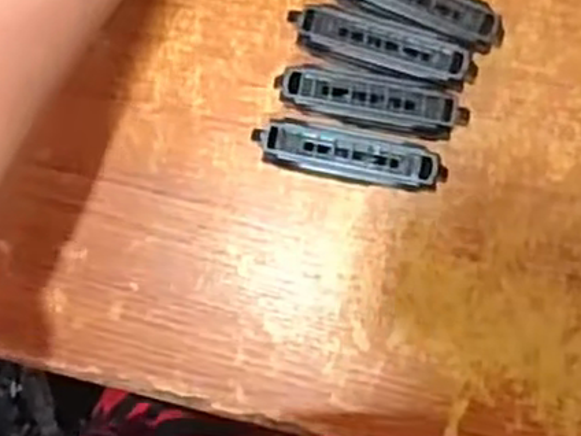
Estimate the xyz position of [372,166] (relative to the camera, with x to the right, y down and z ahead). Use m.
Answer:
(0.035, -0.022, 0.395)

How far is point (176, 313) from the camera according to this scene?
411 millimetres

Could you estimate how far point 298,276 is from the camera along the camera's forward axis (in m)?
0.411

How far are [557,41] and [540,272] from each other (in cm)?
10.3

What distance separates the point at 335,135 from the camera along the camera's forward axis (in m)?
0.395

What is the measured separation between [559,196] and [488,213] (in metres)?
0.032

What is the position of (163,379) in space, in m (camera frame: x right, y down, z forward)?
(-0.057, 0.072, 0.408)

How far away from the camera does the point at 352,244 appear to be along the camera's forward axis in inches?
16.13

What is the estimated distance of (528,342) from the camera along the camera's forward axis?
40.1 cm

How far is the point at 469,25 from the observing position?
39.0 centimetres

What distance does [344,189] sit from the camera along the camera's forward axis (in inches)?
16.22

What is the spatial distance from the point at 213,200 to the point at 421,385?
12.4 centimetres

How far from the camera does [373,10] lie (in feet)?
1.292

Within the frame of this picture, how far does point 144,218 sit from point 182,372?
0.072 m

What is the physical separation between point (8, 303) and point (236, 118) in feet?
0.444

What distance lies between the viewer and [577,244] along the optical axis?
403mm

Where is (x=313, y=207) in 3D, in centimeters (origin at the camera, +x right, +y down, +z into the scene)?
(1.0, -0.5, 41.3)

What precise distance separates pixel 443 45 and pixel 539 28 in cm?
5.1
